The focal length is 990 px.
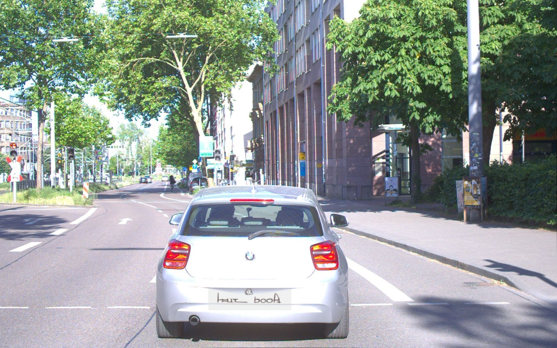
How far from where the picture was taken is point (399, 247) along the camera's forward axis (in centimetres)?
2214

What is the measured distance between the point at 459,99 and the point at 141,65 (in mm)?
51059

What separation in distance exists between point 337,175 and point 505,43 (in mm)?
30180

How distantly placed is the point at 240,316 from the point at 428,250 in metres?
11.9

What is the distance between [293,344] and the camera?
903 cm

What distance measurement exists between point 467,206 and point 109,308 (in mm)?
21095

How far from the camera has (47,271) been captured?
1661 centimetres

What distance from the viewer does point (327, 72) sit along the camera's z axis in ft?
205

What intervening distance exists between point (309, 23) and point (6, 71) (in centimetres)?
2519

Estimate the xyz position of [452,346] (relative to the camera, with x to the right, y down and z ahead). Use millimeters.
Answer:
(1626, 1623, 9220)

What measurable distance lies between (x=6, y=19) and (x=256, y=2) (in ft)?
91.3

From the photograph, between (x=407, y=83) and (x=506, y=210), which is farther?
(x=407, y=83)

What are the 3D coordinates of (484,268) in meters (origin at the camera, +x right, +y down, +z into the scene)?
(3.31, 1.55, 15.83)

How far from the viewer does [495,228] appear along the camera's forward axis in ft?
83.6

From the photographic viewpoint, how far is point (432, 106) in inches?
1205

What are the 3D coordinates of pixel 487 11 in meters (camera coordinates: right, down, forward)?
(6.38, -4.78, 30.12)

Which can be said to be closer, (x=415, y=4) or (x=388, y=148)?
(x=415, y=4)

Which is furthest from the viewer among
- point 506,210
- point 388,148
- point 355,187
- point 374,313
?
point 388,148

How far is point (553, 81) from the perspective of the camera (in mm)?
28950

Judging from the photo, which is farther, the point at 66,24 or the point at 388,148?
the point at 388,148

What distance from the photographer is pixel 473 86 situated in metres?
29.7

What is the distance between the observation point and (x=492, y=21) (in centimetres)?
3008

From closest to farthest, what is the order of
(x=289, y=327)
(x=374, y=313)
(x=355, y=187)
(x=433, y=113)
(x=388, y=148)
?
(x=289, y=327) < (x=374, y=313) < (x=433, y=113) < (x=355, y=187) < (x=388, y=148)
